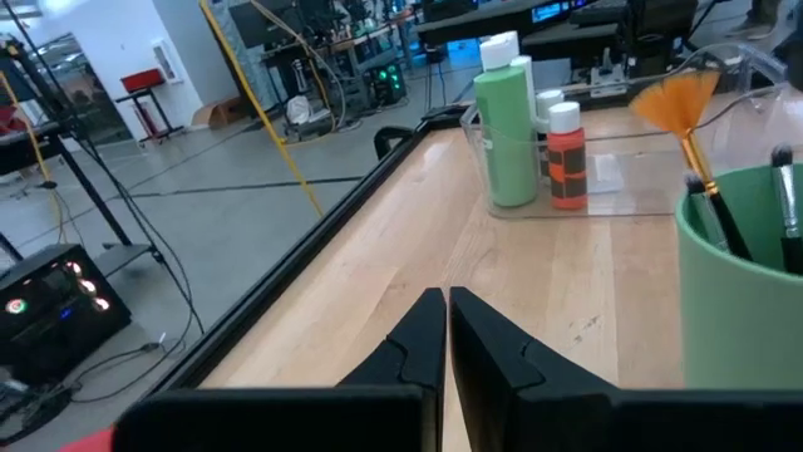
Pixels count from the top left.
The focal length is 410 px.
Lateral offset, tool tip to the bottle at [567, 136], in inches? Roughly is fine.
6 inches right, roughly.
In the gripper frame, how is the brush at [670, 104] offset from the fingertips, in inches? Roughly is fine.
Go 4 inches right, 2 inches up and 3 inches forward.
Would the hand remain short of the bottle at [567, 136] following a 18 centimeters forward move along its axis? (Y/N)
Y
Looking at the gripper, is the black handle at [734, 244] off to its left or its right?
I'm going with right.
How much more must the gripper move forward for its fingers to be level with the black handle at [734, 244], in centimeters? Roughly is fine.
Approx. 6 centimeters.
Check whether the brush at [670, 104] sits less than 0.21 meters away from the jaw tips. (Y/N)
Y
